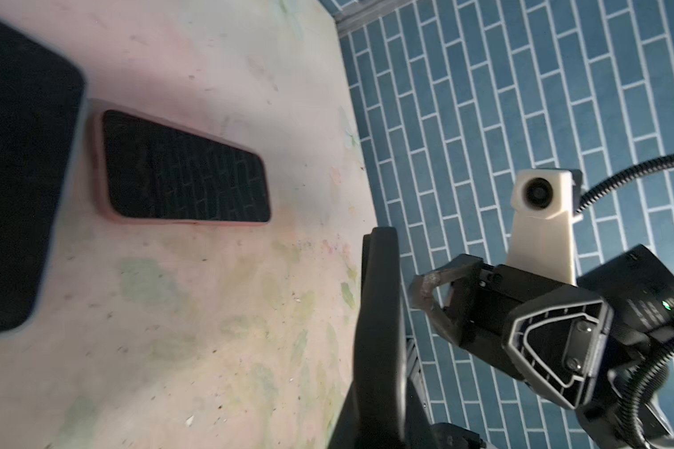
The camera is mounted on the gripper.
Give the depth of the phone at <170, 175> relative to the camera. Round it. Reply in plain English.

The camera is separated from the phone at <170, 175> by 22 centimetres.

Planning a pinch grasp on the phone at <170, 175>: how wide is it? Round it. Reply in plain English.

The phone at <170, 175> is approximately 7 centimetres in width.

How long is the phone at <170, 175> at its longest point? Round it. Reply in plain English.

The object referred to as the phone at <170, 175> is roughly 14 centimetres long.

